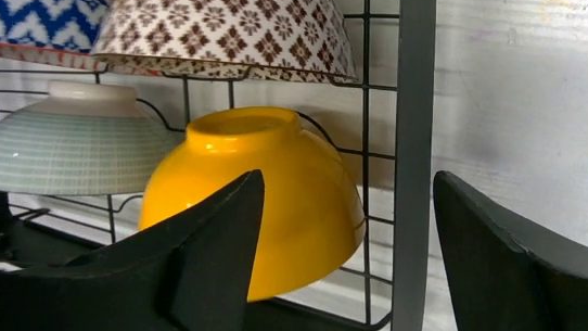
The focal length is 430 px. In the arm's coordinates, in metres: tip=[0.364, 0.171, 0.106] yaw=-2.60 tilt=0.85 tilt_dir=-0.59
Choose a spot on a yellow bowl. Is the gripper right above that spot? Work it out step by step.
Yellow bowl: pixel (278, 177)
Spot straight below the gripper: (425, 141)
Offset right in the image: about -0.037 m
Offset up in the image: about -0.005 m
Image right, in the arm's axes = (cos(yaw), sin(yaw)) = (cos(-2.60), sin(-2.60)) = (-0.857, -0.516)
Image up, in the arm's axes = (-sin(yaw), cos(yaw)) = (0.516, -0.857)
Move = offset right * image right + offset up * image up = -0.037 * (-0.857, -0.516) + (-0.005) * (0.516, -0.857) = (0.029, 0.023) m
New position = tip + move = (0.364, 0.171) + (0.029, 0.023) = (0.393, 0.194) m
Distance to move = sqrt(0.029^2 + 0.023^2) = 0.037 m
Lined up (within 0.02 m)? 0.037 >= 0.02, so no
